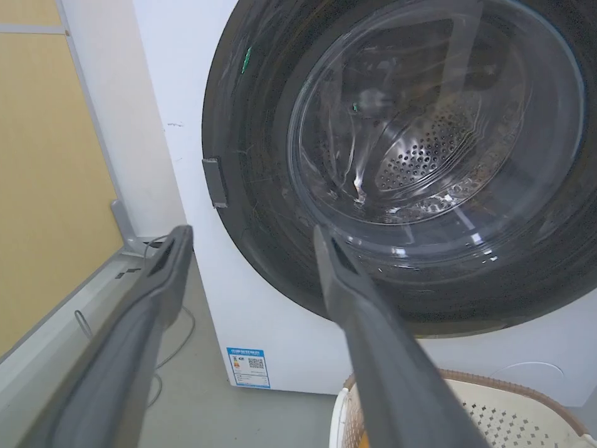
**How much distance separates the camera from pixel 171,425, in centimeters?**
57.9 cm

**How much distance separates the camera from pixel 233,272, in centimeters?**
46.5 cm

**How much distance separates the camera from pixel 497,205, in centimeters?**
41.2 cm

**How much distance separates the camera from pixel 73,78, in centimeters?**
79.6 cm

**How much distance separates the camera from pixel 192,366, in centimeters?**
69.5 cm

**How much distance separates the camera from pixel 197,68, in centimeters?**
33.0 cm

